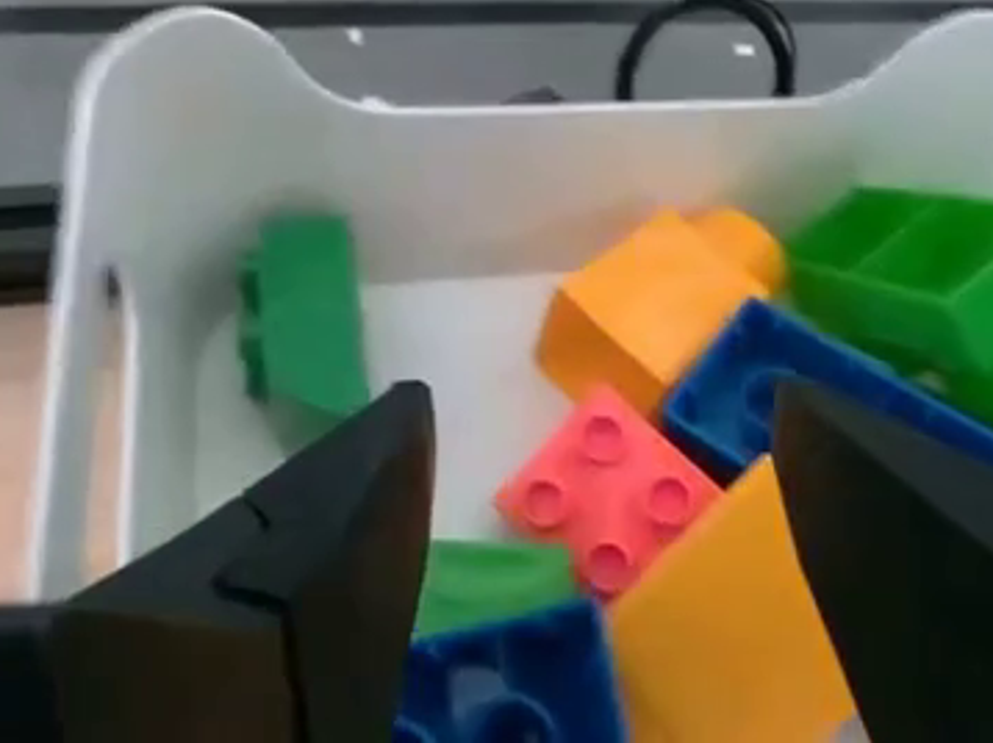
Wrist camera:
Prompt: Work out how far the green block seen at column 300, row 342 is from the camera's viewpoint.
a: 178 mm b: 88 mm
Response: a

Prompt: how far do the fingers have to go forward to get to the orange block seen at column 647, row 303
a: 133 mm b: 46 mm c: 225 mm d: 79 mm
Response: d

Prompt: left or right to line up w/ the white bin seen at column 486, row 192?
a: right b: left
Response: b

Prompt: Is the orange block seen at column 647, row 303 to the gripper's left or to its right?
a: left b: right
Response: b

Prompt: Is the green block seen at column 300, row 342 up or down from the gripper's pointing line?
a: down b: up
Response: a

